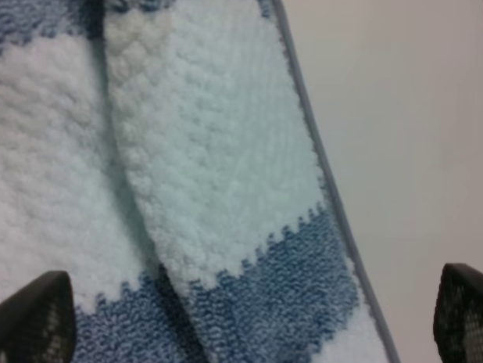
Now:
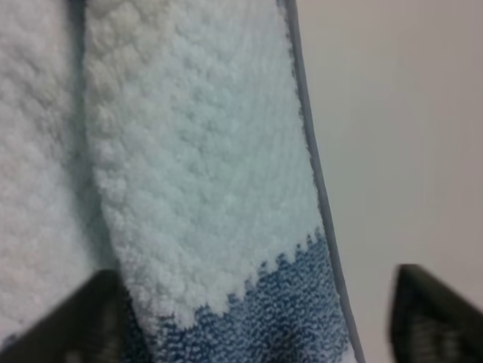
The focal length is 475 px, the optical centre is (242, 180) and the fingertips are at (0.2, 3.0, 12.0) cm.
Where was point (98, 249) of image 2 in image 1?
[137, 235]
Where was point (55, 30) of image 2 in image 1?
[84, 67]
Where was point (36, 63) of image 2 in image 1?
[73, 95]
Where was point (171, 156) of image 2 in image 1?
[184, 155]
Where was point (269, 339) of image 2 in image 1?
[283, 296]
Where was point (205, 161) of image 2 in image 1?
[212, 156]
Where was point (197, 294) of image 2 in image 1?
[216, 262]
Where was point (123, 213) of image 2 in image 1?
[152, 203]
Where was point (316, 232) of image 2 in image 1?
[318, 206]
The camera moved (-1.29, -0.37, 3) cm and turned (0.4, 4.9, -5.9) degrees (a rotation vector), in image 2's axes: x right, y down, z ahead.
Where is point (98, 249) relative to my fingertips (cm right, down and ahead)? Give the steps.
Match in image 1: (137, 235)
Lens distortion: small
With the camera's turn undone = (137, 235) rotated by (-0.4, -4.9, 5.9) degrees = (88, 226)
Disparity in y = 226 − 249 = -23 px
Pixels from centre = 226 − 180 = 46 px
Depth = (focal length × move down − pixels from centre × move ahead) ÷ disparity = (475 × (-0.37) − 46 × 3) ÷ (-23) = (-175.75 − 138) ÷ (-23) = -313.75 ÷ (-23) = 13.6 cm
Right of the camera = (x − centre x) × depth ÷ focal length = (98 − 242) × 13.6 ÷ 475 = -4.1 cm
Down from the camera = (y − centre y) × depth ÷ focal length = (249 − 180) × 13.6 ÷ 475 = 2.0 cm
From the fingertips = (right, down, depth) − fingertips = (-4.1, 2.0, 13.6) − (0.2, 3.0, 12.0) = (-4.3, -1.0, 1.6) cm
Between the fingers? no
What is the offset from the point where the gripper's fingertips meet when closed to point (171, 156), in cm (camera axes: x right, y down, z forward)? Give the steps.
Match in image 1: (184, 155)
Lens distortion: small
With the camera's turn undone = (184, 155) rotated by (-0.4, -4.9, 5.9) degrees = (145, 150)
Disparity in x = 145 − 171 = -26 px
Pixels from centre = 145 − 242 = -97 px
Depth = (focal length × move right − pixels from centre × move ahead) ÷ disparity = (475 × (-1.29) − (-97) × 3) ÷ (-26) = (-612.75 − (-291)) ÷ (-26) = -321.75 ÷ (-26) = 12.4 cm
Right of the camera = (x − centre x) × depth ÷ focal length = (171 − 242) × 12.4 ÷ 475 = -1.9 cm
Down from the camera = (y − centre y) × depth ÷ focal length = (156 − 180) × 12.4 ÷ 475 = -0.6 cm
From the fingertips = (right, down, depth) − fingertips = (-1.9, -0.6, 12.4) − (0.2, 3.0, 12.0) = (-2.1, -3.6, 0.4) cm
Between the fingers? no
